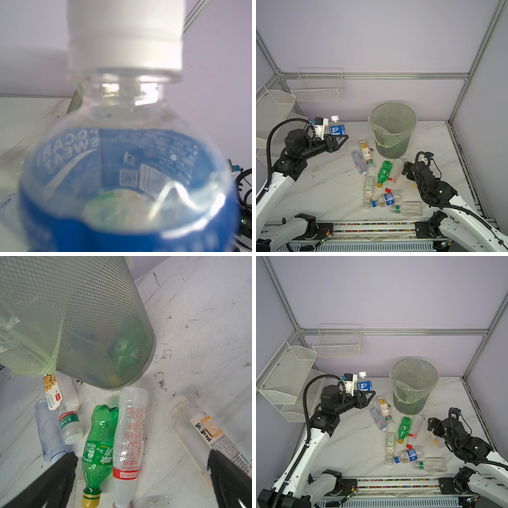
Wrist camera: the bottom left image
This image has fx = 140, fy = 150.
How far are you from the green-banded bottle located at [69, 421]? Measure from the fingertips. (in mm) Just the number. 284
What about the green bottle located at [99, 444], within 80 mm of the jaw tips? no
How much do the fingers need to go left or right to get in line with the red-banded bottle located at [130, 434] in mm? 19 to the left
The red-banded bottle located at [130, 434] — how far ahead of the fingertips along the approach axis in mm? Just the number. 114
